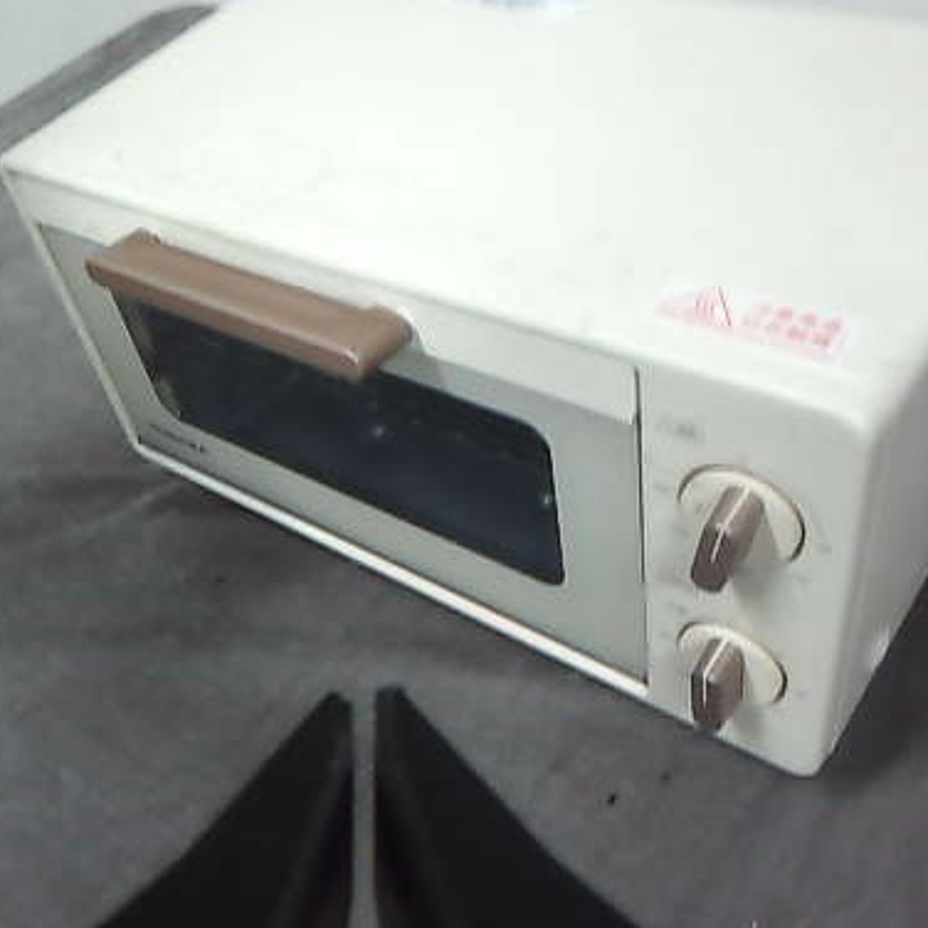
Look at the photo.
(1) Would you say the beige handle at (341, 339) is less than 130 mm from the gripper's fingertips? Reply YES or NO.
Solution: NO
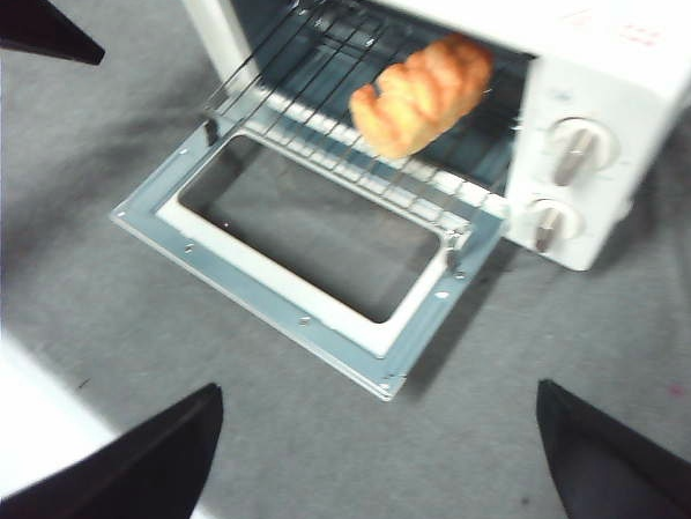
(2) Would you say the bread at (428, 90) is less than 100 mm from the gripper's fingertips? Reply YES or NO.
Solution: NO
